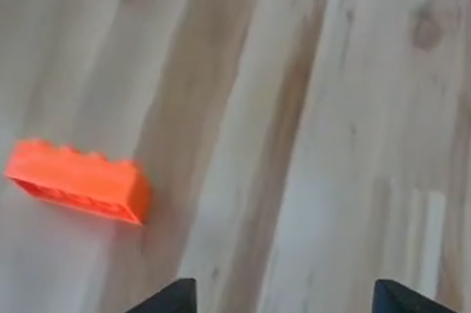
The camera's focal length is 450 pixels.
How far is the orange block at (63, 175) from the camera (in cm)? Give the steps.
Actual span ≈ 7.0 cm
Edges: (7, 162), (149, 196)
Span in the image = sqrt((149 - 7)^2 + (196 - 162)^2) = 146 px
Depth = focal length * actual span / span in the image = 450 * 7.0 / 146 = 21.6 cm
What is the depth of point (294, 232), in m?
0.240
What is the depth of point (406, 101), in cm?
26.4
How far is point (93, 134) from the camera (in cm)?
25.5
